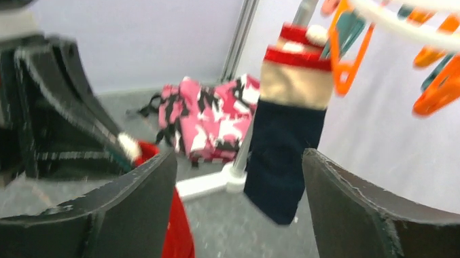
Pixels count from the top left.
object width the sock seen at (297, 83) (millimetres): 76
farther from lens, the orange clip seen at (450, 85) or the sock seen at (297, 83): sock
